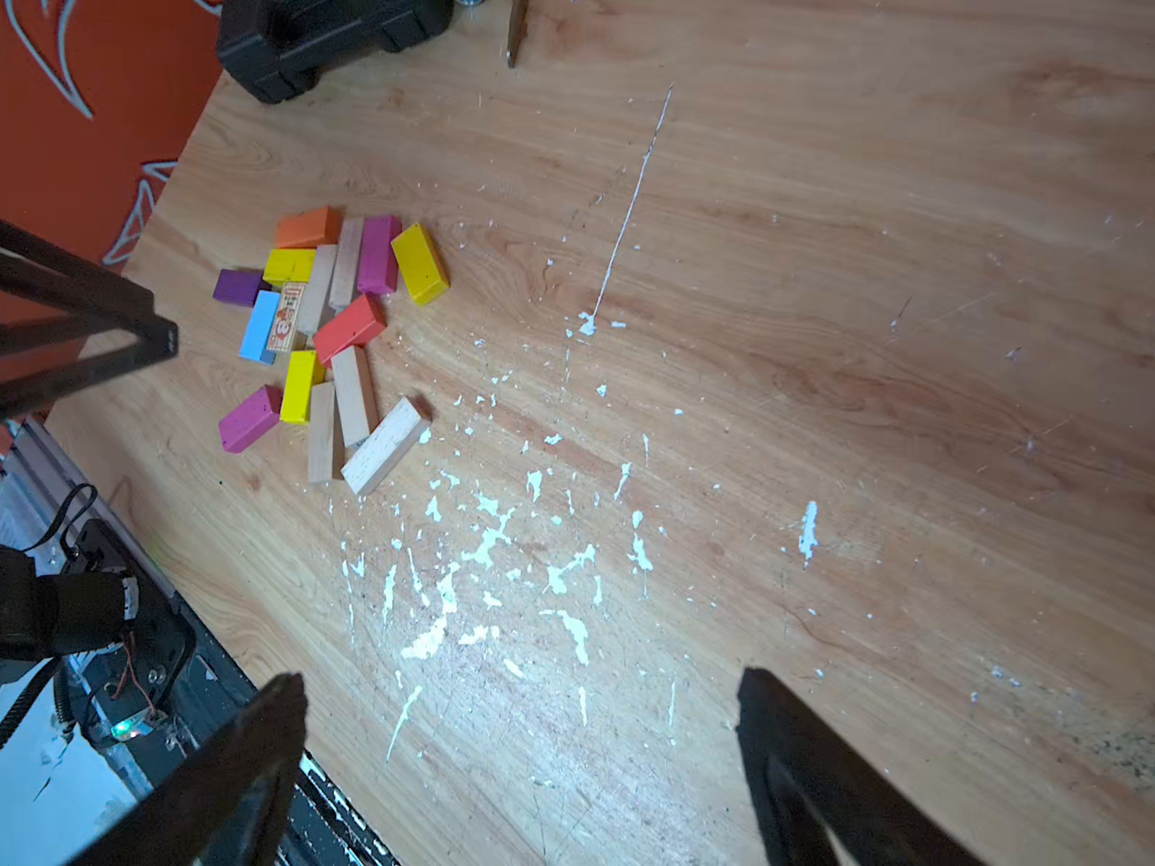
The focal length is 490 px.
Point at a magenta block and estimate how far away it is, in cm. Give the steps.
Position in the image: (251, 419)
Endpoints: (222, 443), (282, 394)
Apparent span = √((282 − 222)² + (443 − 394)²) = 77 px
Real span ≈ 6.8 cm
Distance from the camera = focal length × real span ÷ apparent span = 490 × 6.8 ÷ 77 = 43.3 cm
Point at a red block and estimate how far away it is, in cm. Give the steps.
Position in the image: (357, 322)
Endpoints: (316, 352), (378, 308)
Apparent span = √((378 − 316)² + (352 − 308)²) = 76 px
Real span ≈ 6.5 cm
Distance from the camera = focal length × real span ÷ apparent span = 490 × 6.5 ÷ 76 = 41.9 cm
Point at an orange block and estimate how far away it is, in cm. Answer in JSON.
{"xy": [309, 229], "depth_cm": 44.4}
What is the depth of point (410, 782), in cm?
31.7
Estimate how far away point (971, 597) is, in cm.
23.2
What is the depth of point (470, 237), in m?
0.389
